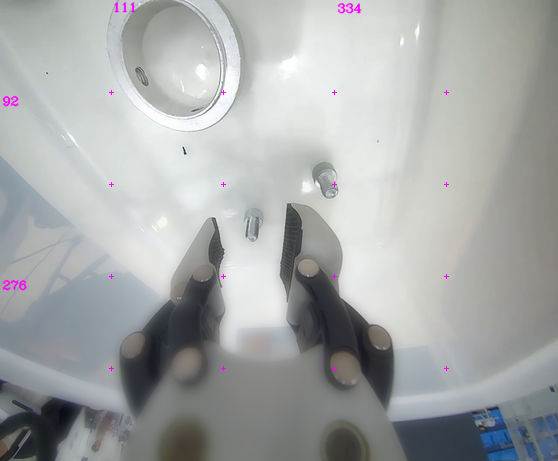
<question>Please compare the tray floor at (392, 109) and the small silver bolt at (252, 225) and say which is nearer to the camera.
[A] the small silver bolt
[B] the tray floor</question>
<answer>B</answer>
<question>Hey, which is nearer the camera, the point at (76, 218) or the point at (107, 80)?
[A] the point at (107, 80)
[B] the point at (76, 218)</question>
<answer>A</answer>
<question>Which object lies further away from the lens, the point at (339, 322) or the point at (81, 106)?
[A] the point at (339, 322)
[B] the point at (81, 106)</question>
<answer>B</answer>
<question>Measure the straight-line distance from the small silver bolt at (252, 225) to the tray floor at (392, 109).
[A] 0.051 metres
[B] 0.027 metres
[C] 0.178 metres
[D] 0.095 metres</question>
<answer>D</answer>
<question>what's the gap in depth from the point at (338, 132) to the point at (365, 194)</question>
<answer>0.023 metres</answer>
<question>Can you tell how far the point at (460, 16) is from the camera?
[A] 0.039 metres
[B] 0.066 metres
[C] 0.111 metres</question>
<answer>B</answer>
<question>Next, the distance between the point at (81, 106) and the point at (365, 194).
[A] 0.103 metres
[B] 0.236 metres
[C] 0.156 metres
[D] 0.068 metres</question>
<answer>C</answer>
